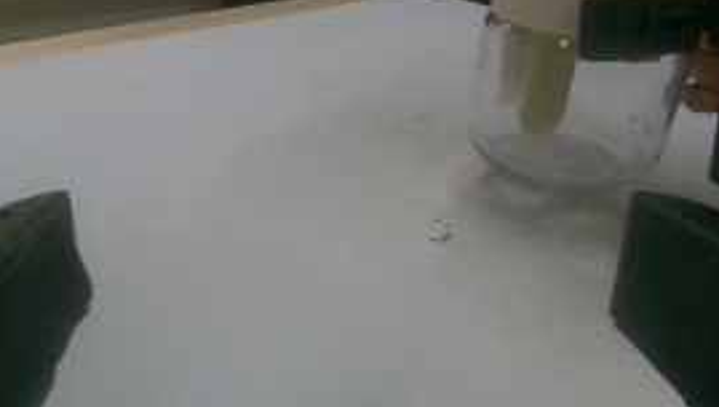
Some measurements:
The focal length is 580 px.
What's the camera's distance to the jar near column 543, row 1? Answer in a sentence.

The camera is 234 mm from the jar near column 543, row 1.

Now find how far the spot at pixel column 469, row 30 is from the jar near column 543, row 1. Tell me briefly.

Best guess: 362 mm.

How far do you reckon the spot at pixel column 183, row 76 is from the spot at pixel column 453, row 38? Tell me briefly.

Estimated: 273 mm.

